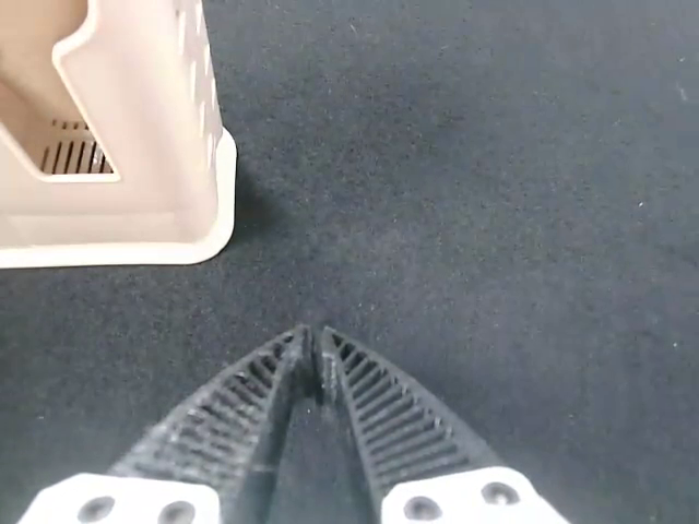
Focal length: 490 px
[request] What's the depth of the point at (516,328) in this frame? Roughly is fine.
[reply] ~197 mm.
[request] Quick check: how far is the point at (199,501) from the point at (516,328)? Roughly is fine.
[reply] ~152 mm.
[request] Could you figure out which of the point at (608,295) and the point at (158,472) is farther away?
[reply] The point at (608,295).
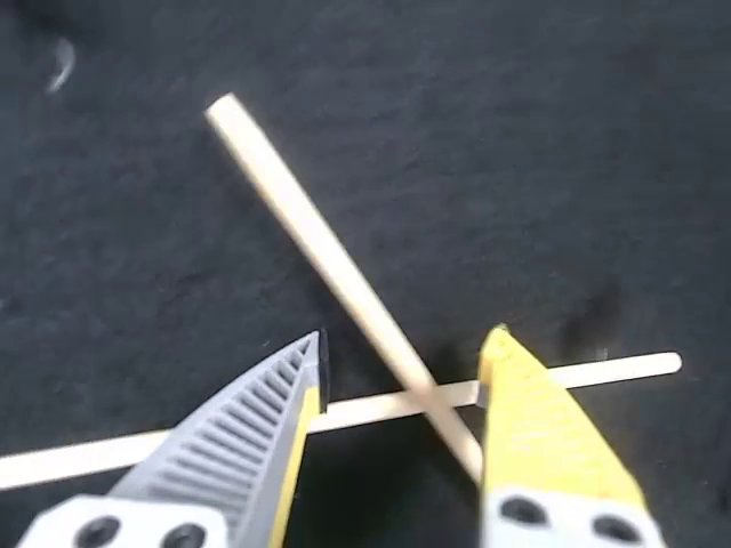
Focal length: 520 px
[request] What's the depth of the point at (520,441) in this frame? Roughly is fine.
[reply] ~92 mm.
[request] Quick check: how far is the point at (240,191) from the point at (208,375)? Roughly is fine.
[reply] ~40 mm.
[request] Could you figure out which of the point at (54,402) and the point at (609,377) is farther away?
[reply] The point at (609,377).
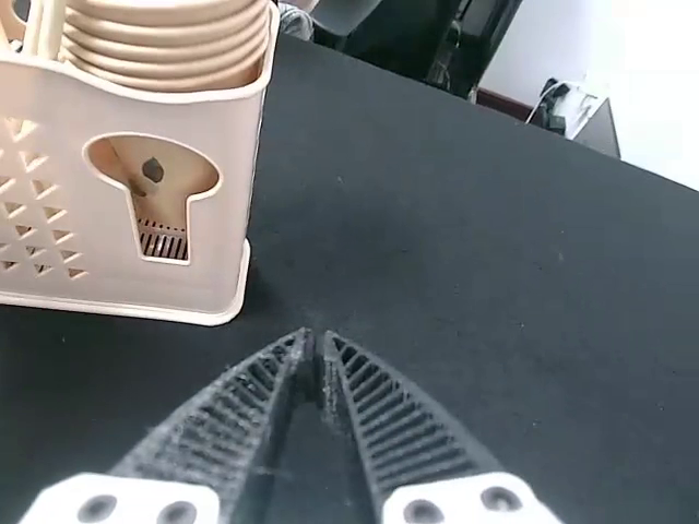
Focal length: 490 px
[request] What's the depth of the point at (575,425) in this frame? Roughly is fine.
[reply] ~291 mm.
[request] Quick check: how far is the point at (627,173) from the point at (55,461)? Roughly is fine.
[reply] ~482 mm.
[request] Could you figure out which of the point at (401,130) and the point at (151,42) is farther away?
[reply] The point at (401,130).
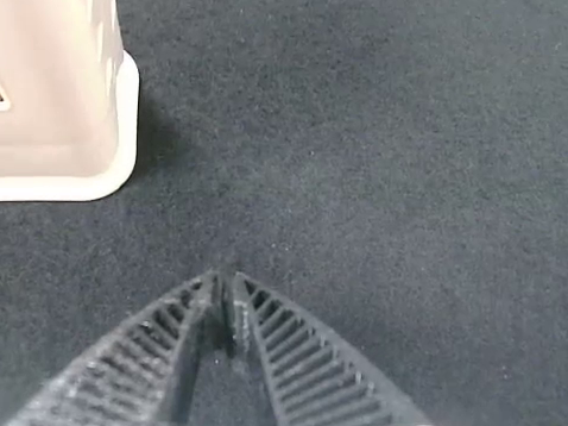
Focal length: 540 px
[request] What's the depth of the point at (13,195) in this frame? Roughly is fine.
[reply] ~189 mm.
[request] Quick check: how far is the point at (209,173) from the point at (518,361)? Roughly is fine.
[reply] ~127 mm.
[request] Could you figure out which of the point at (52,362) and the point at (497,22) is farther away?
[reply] The point at (497,22).
